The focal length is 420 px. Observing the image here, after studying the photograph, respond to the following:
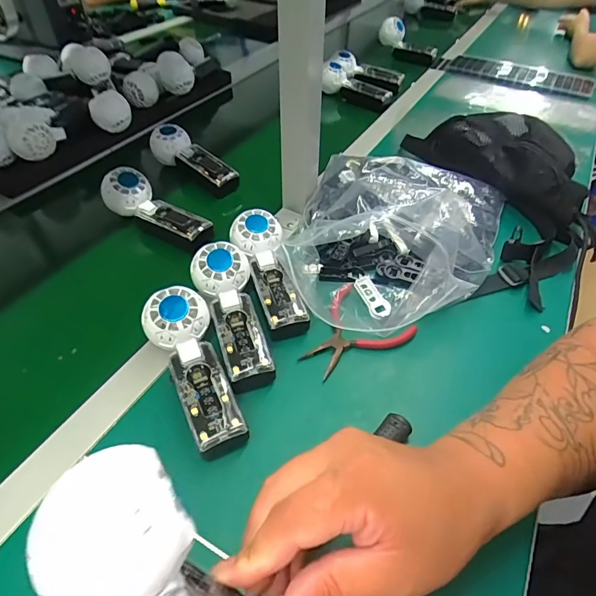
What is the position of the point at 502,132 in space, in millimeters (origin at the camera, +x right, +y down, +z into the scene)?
(308, -250, 631)

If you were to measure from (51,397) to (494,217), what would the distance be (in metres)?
0.66

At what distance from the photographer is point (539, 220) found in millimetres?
593

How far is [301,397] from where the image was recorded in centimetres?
40.2

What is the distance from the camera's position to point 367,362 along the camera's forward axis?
16.98 inches

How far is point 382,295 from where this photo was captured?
48.8 centimetres

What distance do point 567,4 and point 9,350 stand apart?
66.50 inches

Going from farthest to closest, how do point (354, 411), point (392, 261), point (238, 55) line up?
point (238, 55), point (392, 261), point (354, 411)

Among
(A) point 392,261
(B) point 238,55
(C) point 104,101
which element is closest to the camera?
(A) point 392,261

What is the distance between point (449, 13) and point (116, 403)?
60.25 inches

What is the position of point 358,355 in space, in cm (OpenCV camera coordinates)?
(6.3, 6.0, 43.5)

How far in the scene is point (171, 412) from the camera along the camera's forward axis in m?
0.39

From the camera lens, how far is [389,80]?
0.92 metres

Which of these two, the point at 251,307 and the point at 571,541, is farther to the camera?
the point at 251,307

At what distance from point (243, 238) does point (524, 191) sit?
397mm

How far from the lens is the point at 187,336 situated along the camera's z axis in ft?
1.33

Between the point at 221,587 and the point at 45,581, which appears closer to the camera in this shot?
the point at 45,581

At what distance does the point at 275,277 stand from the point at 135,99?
0.55 metres

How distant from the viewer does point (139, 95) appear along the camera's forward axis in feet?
2.59

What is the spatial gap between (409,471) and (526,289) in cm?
36.7

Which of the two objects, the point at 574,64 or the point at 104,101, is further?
the point at 574,64

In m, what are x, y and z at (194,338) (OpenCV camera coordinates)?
(-0.102, 0.040, 0.413)

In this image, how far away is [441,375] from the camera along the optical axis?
0.43m
